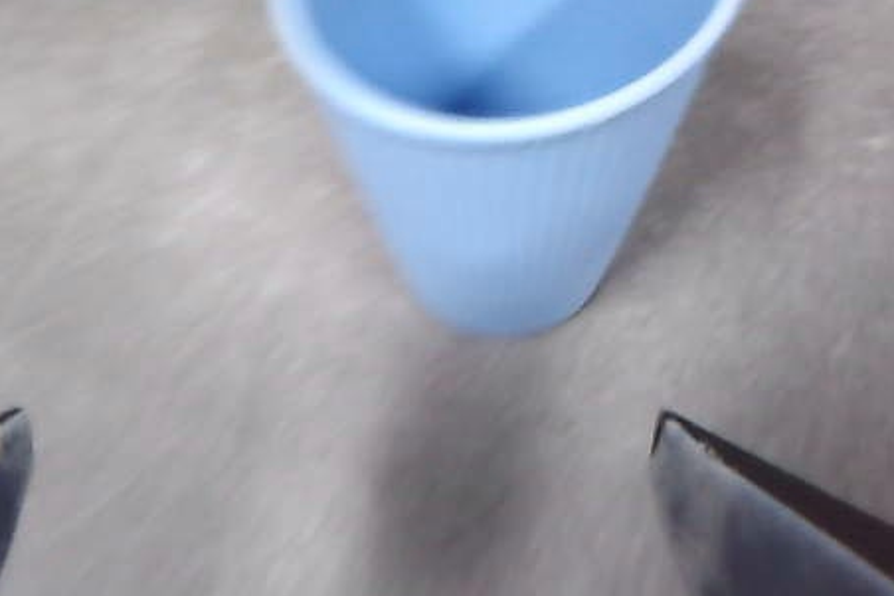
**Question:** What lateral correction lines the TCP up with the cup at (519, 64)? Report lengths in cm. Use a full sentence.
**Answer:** The left-right offset of the cup at (519, 64) with respect to the end effector is 4.3cm right.

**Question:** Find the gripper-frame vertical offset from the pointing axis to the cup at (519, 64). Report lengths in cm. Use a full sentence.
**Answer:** The up/down offset of the cup at (519, 64) from the tool axis, in the gripper's own frame, is 3.8cm up.

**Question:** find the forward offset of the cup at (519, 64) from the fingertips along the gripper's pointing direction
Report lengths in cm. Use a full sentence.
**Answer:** Counting only the direction the gripper points, the cup at (519, 64) is ahead of the jaw tips by 10.6cm.

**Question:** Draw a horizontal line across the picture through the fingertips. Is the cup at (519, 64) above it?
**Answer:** Yes.

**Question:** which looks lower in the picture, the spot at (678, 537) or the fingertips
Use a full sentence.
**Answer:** The spot at (678, 537) is lower in the picture.

